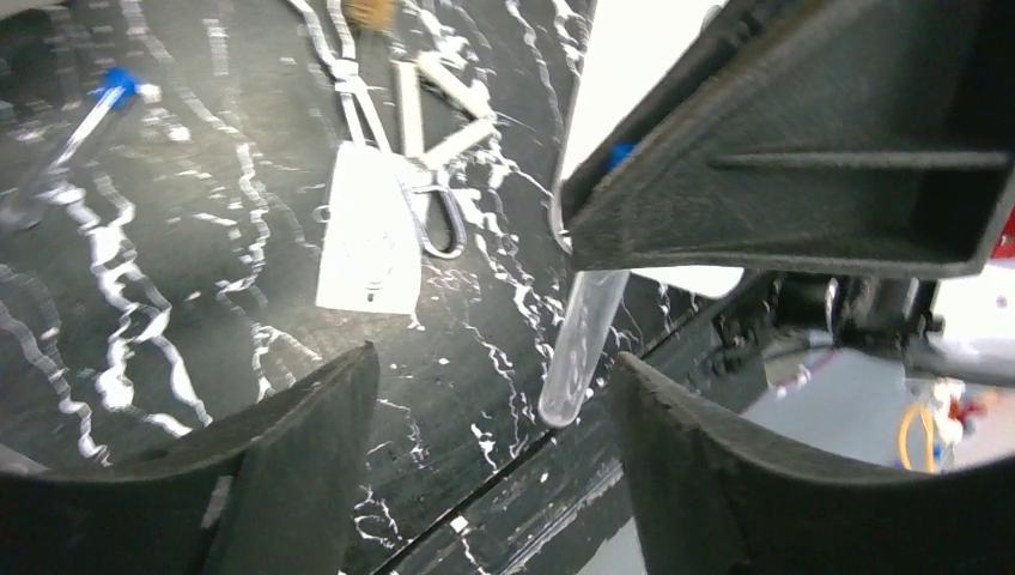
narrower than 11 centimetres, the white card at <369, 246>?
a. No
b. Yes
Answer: b. Yes
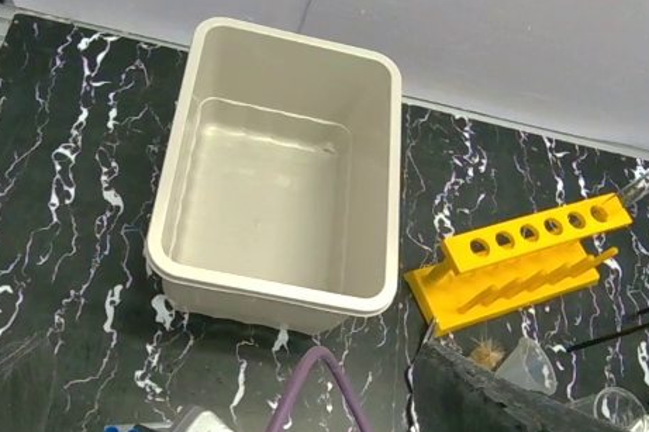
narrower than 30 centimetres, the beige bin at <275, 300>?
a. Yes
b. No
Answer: a. Yes
